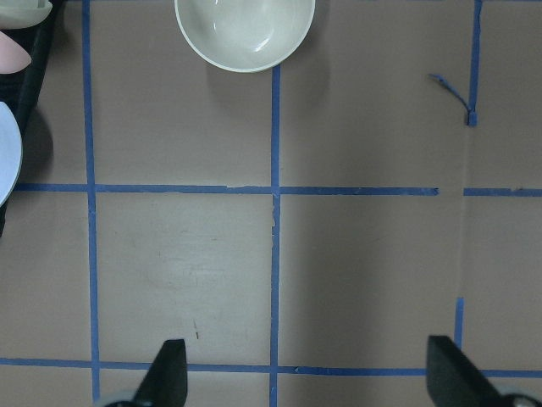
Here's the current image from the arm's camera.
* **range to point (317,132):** 49.5 cm
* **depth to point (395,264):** 50.7 cm
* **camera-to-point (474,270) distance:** 50.5 cm
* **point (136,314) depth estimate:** 52.4 cm
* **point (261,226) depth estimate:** 50.8 cm
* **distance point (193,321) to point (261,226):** 15.7 cm
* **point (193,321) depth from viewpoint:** 52.2 cm
